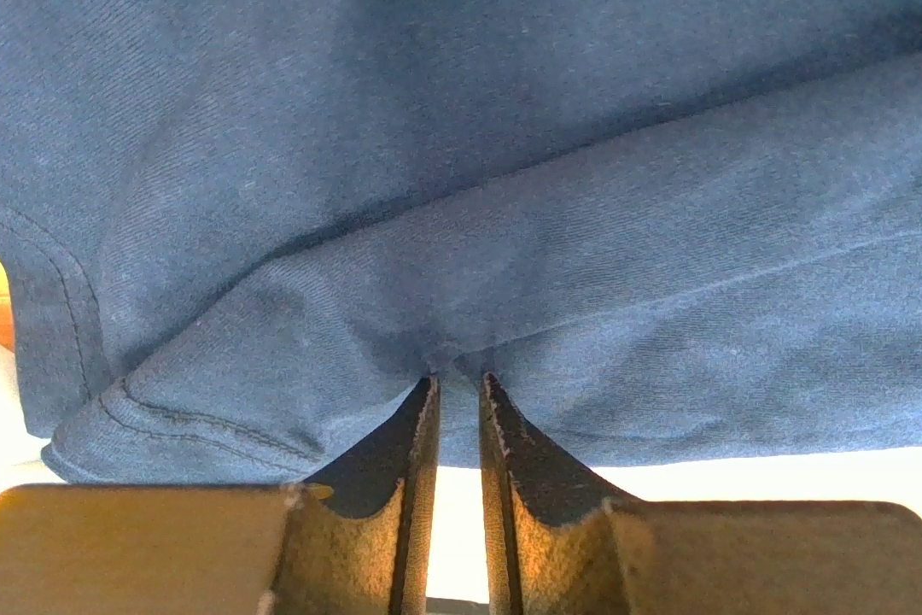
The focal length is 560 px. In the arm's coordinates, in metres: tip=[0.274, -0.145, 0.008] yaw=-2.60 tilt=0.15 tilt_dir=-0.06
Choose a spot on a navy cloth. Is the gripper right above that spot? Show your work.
Navy cloth: at (638, 202)
Going straight down, the gripper lands at: (459, 383)
Error right in the picture ≈ 0.033 m
Error up in the picture ≈ 0.062 m
Picture right, in the arm's axes = (cos(yaw), sin(yaw)) = (cos(-2.60), sin(-2.60)) = (-0.857, -0.516)
Picture up, in the arm's axes = (-sin(yaw), cos(yaw)) = (0.516, -0.857)
Move = error right × picture right + error up × picture up = 0.033 × (-0.857, -0.516) + 0.062 × (0.516, -0.857) = (0.004, -0.070) m
New position = tip + move = (0.274, -0.145) + (0.004, -0.070) = (0.278, -0.215) m
Length of the move = √(0.004² + (-0.070)²) = 0.070 m
Lined up (within 0.02 m)? 0.070 ≥ 0.02, so no
